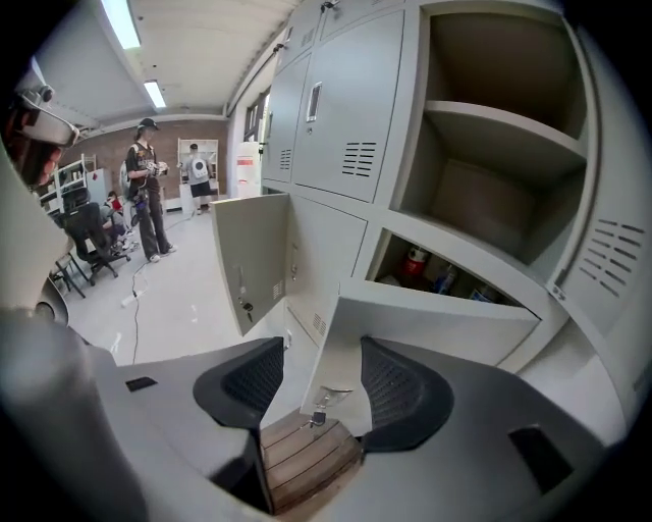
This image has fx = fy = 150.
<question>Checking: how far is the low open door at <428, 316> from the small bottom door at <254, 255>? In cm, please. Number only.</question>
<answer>39.7</answer>
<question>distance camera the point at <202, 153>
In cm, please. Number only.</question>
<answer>263.9</answer>
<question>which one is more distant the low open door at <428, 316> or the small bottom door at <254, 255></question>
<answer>small bottom door</answer>
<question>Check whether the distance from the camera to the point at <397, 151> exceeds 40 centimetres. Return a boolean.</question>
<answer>False</answer>
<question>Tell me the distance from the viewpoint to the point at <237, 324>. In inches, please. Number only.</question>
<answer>16.0</answer>
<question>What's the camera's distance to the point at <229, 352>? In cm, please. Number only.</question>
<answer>6.2</answer>
